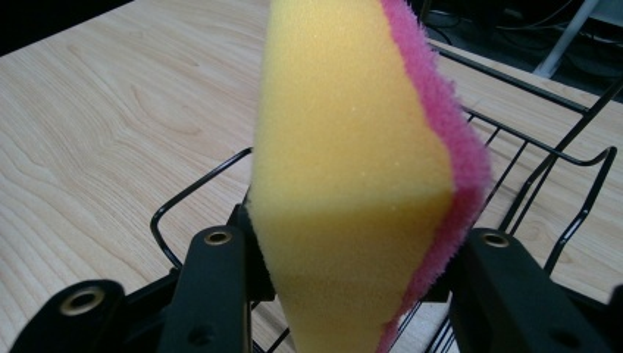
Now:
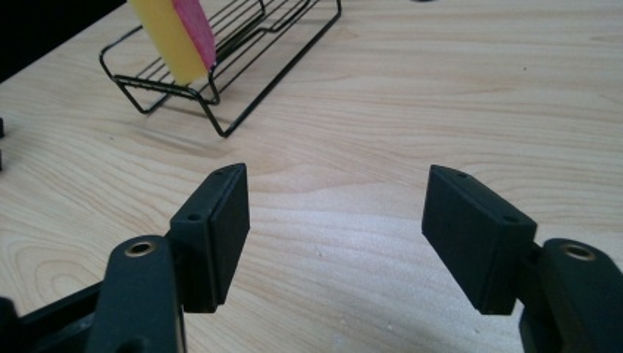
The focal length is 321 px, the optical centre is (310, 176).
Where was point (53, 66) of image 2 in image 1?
[59, 70]
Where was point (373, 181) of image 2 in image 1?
out of view
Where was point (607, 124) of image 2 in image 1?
out of view
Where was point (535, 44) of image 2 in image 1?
out of view
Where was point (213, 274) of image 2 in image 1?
on the gripper
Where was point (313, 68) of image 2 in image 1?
hidden
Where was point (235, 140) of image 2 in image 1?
out of view
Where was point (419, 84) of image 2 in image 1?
out of view
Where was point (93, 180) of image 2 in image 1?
out of view
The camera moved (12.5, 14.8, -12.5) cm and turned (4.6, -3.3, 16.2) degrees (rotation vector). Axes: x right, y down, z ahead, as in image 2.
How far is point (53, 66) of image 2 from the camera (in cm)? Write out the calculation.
Match in image 1: (59, 70)
Lens distortion: small
Corrected for the turn = (59, 70) rotated by (-4.6, 3.3, -16.2) degrees = (76, 168)
Disparity in y = 168 - 66 = 102 px
Pixels from centre = 168 - 176 = -8 px
Depth = (focal length * move down - pixels from centre * move ahead) / disparity = (321 * 14.8 - (-8) * (-12.5)) / 102 = (4750.8 - 100) / 102 = 4650.8 / 102 = 45.6 cm
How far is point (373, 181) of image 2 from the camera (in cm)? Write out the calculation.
Match in image 1: out of view, so can't triangulate
Estimated depth ~ 18.6 cm
